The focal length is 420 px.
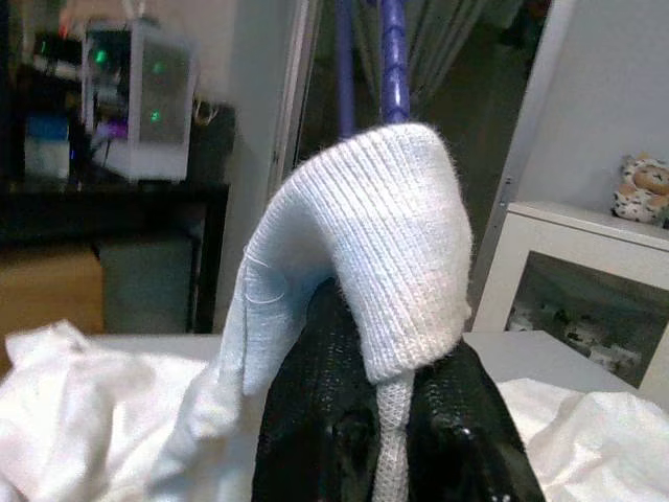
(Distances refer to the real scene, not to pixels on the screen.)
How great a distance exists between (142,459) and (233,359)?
27.1 centimetres

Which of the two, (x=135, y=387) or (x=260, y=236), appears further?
(x=135, y=387)

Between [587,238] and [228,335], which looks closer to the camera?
[228,335]

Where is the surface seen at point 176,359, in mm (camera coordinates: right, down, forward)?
(-155, 111, 415)

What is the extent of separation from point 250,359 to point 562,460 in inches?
16.11

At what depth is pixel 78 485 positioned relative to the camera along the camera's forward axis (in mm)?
274

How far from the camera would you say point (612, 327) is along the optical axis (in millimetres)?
840

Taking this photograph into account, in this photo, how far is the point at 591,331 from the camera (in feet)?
2.907

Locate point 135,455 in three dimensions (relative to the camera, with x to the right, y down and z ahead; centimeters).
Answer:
(-14.5, 15.3, 30.8)

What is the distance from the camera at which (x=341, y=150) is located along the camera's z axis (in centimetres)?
6.2

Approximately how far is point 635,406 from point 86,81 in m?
1.431

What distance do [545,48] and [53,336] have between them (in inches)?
49.40

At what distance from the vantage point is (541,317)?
90.3cm

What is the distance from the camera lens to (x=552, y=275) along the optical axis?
0.847m

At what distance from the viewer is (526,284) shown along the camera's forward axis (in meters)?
0.865

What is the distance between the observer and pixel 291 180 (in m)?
0.067

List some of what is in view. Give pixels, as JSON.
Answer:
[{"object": "hanger", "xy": [391, 64]}]
